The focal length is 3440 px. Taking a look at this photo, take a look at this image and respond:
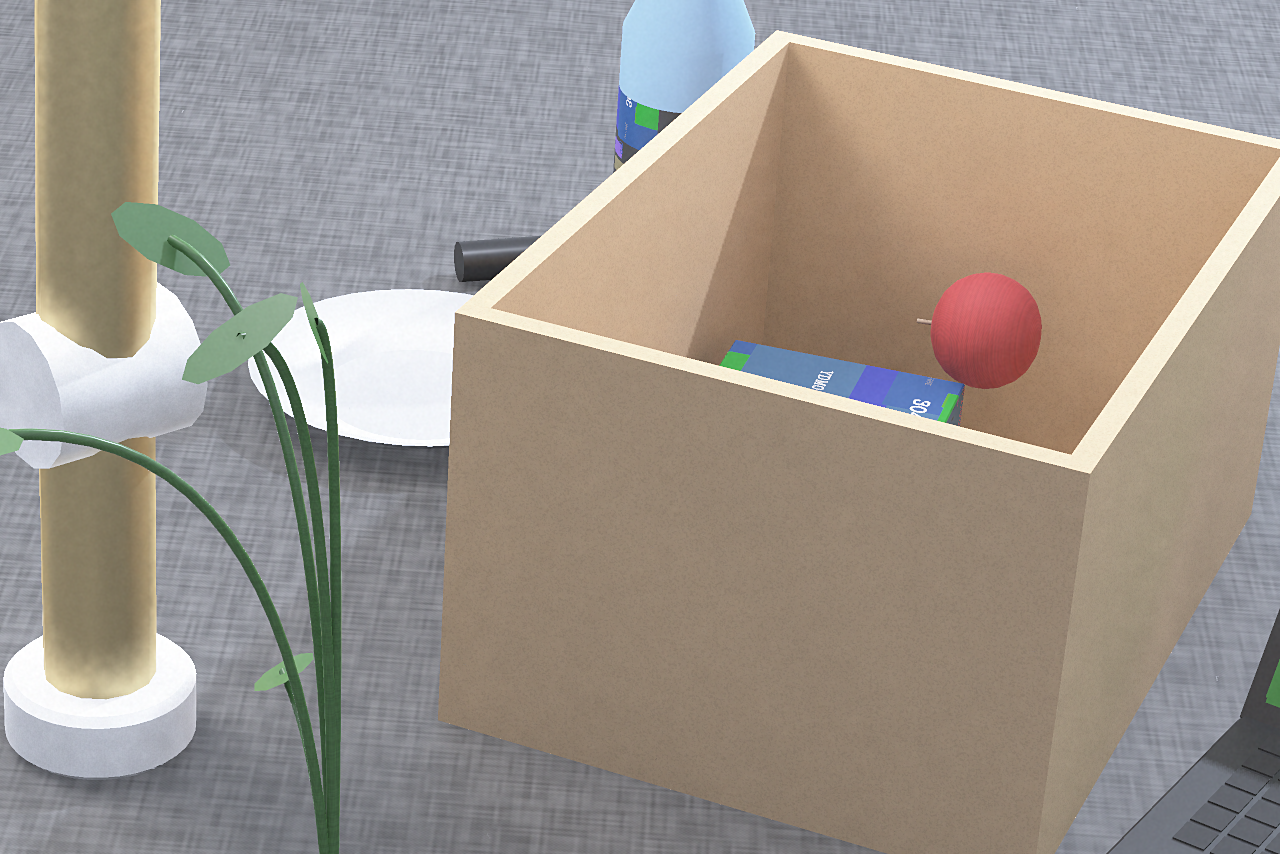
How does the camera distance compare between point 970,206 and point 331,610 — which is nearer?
point 331,610

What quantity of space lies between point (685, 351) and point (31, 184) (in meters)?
0.54

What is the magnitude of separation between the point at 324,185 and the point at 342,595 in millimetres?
503

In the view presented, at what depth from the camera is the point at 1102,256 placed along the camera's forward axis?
72.82 inches

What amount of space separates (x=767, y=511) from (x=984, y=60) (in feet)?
3.23

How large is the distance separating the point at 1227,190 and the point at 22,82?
889 mm

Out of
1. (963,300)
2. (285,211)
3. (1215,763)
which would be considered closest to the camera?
(1215,763)

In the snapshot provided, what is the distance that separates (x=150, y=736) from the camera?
1.59m

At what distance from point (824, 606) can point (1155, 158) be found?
0.40m

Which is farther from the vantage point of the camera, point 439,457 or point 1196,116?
point 1196,116

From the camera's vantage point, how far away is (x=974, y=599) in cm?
151.0

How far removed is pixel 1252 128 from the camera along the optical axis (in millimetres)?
2375

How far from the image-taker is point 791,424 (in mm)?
1510

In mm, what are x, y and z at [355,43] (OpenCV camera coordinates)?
(-199, -268, 2409)

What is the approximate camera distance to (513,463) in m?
1.58

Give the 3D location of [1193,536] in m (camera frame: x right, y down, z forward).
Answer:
(0.279, 0.055, 1.737)

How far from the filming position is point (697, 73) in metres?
1.94

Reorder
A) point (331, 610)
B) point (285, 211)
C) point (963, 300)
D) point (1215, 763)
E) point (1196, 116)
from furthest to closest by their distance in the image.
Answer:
point (1196, 116), point (285, 211), point (963, 300), point (1215, 763), point (331, 610)

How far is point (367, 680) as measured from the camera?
1688 millimetres

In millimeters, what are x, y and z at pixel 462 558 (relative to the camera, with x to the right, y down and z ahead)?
(-83, 62, 1614)

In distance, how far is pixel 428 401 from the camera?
1939 mm

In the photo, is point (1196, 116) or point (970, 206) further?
point (1196, 116)

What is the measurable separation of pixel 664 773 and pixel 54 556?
0.989 ft
